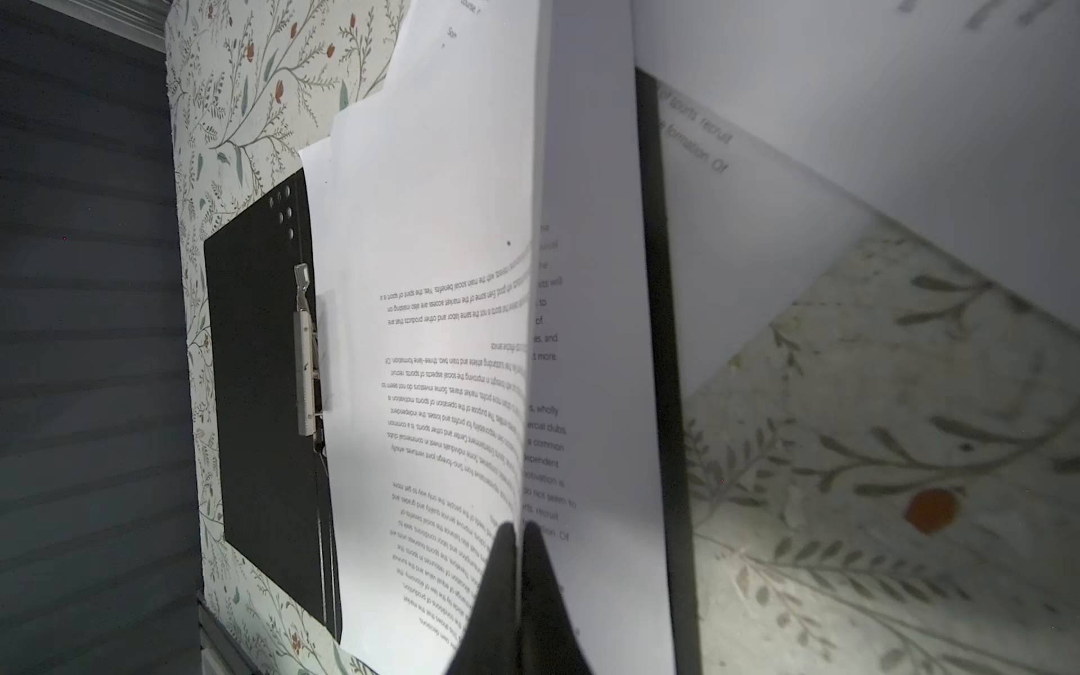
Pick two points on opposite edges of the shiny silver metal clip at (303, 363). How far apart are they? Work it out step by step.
Real span ≈ 10.0 cm
Edges: (301, 263), (306, 435)
Span in the image = √((306 − 301)² + (435 − 263)²) = 172 px
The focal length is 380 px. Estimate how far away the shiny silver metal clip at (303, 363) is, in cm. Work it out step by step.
Depth = focal length × real span / span in the image = 380 × 10.0 / 172 = 22.1 cm
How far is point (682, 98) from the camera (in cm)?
11.4
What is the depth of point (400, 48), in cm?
19.3
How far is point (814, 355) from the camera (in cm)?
9.7
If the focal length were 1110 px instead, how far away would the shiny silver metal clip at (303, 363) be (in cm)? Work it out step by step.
Depth = focal length × real span / span in the image = 1110 × 10.0 / 172 = 64.5 cm
